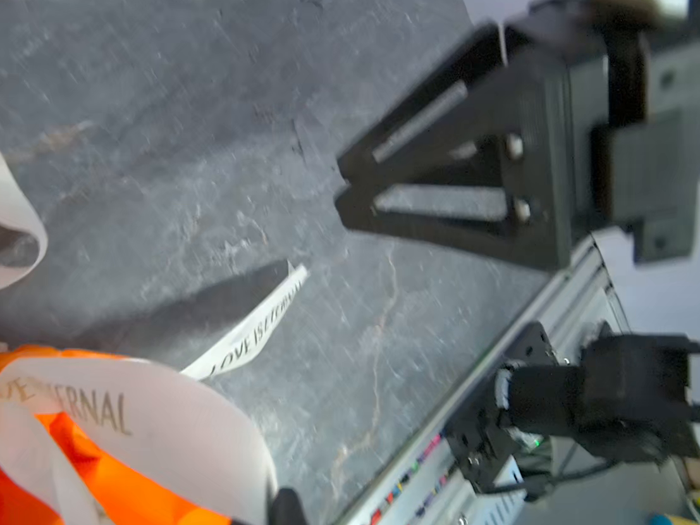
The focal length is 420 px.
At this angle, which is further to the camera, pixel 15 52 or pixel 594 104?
pixel 15 52

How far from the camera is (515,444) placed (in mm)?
447

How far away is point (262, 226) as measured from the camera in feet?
1.021

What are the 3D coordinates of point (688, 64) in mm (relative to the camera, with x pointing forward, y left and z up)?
(123, -78, 44)

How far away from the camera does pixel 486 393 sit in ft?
1.445

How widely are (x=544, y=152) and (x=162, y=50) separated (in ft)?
0.841

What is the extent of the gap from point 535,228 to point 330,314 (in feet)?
0.669

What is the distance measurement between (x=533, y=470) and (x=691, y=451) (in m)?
0.143

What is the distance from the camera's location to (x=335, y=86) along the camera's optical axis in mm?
394

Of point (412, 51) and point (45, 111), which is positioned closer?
point (45, 111)

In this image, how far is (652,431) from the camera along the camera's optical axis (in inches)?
13.96

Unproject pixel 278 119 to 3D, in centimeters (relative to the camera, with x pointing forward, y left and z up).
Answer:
(34.0, 5.9, 10.7)

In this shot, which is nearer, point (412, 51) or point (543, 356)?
point (412, 51)

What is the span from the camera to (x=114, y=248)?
0.234 metres

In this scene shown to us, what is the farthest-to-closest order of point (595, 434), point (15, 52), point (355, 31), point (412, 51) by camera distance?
point (412, 51) > point (355, 31) > point (595, 434) > point (15, 52)

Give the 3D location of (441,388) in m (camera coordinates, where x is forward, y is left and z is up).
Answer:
(0.411, -0.078, -0.107)

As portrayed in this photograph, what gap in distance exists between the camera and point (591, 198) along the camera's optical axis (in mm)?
150

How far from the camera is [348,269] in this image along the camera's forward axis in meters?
0.361

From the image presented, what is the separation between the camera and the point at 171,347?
24.7 centimetres

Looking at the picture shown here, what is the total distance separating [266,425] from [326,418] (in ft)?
0.171

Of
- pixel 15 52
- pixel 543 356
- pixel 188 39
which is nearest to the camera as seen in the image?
pixel 15 52

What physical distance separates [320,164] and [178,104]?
0.126 m

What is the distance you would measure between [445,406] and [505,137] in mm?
308
